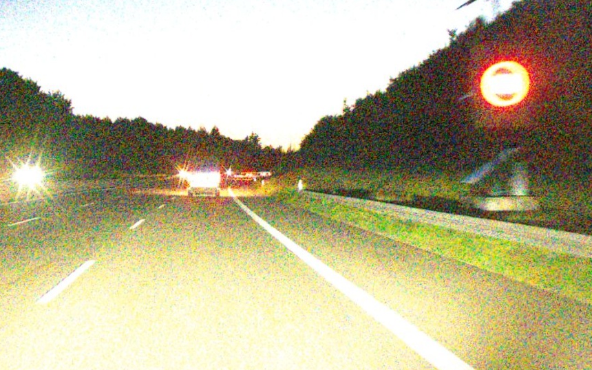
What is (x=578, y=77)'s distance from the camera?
4654 cm

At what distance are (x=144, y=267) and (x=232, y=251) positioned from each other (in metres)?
4.28

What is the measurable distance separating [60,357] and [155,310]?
3.32 m

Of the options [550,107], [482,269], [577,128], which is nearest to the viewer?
[482,269]

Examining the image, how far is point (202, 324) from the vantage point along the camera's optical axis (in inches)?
448

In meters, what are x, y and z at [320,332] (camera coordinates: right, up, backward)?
(0.24, -1.39, -11.08)

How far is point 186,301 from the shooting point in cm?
1331

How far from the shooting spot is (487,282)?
16615 mm

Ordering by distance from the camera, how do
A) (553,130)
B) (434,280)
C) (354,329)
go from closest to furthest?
(354,329) → (434,280) → (553,130)

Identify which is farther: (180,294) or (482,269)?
(482,269)

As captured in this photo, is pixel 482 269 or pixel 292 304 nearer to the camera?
pixel 292 304

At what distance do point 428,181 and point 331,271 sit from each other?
26663 mm

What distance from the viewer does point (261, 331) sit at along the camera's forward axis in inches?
427

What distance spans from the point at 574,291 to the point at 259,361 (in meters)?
7.19

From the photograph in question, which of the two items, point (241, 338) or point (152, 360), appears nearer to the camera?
point (152, 360)

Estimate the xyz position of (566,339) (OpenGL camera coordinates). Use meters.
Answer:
(2.58, -1.41, -10.87)

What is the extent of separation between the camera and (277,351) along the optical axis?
9.73 m

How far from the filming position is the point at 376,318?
12.3 m

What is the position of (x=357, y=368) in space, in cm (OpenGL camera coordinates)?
(49, -140, -898)

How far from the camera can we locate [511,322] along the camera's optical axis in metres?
12.1

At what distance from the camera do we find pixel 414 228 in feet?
87.5

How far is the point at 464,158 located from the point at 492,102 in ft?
63.4

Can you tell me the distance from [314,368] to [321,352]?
0.78m
